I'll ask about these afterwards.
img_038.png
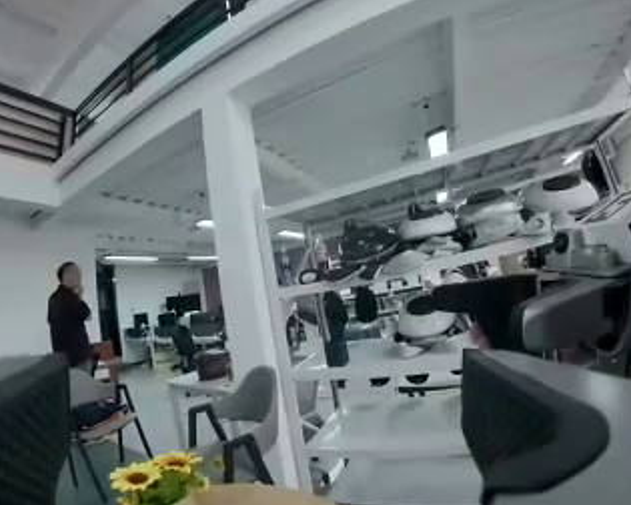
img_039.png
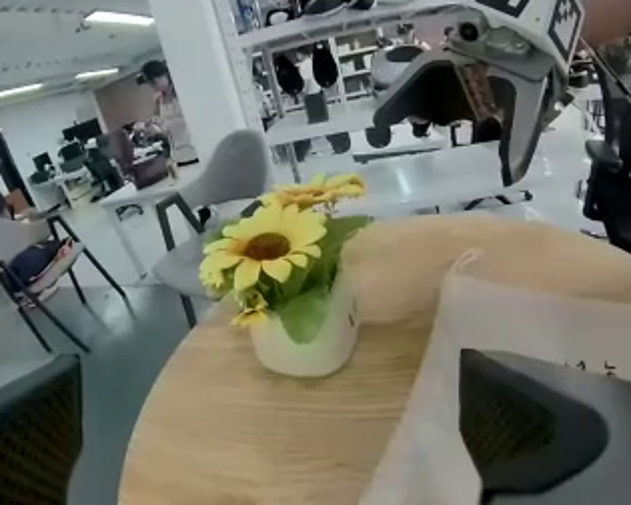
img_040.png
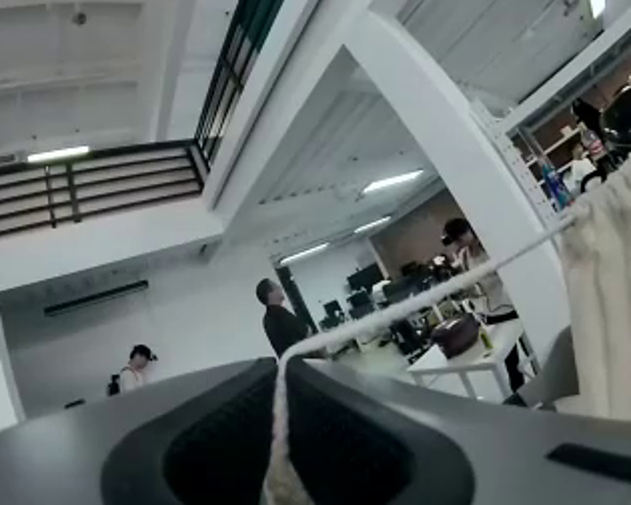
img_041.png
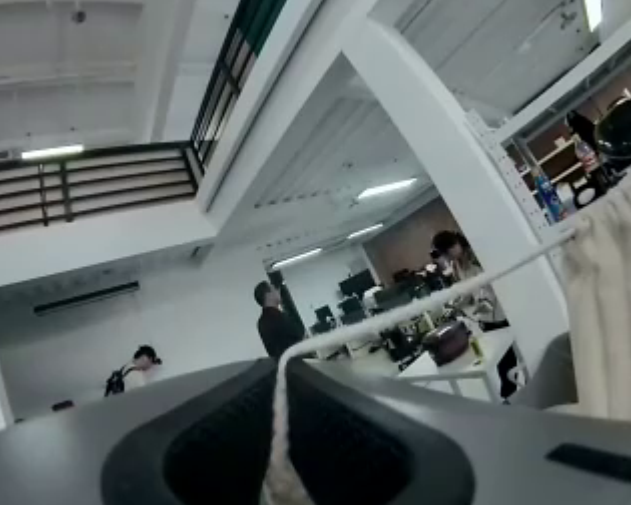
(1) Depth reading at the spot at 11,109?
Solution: That's 3.2 m.
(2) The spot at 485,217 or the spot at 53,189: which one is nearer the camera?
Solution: Pretty sure it's the spot at 485,217.
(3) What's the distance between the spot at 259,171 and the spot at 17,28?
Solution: Around 4.3 m.
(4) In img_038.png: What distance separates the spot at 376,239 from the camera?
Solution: About 1.5 m from the camera.
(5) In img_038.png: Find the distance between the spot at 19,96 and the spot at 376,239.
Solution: About 4.0 m apart.
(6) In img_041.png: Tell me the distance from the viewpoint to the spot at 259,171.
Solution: Roughly 2.2 m from the viewpoint.
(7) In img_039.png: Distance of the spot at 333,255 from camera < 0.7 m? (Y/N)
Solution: Y
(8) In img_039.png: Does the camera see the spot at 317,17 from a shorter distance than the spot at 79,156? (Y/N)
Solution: Y
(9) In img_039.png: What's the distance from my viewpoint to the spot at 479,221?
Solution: 0.4 m.
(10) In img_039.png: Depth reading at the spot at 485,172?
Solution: Close to 1.4 m.
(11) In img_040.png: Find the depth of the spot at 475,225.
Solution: Its depth is about 1.2 m.
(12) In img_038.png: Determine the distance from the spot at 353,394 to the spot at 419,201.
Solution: Estimated: 1.4 m.
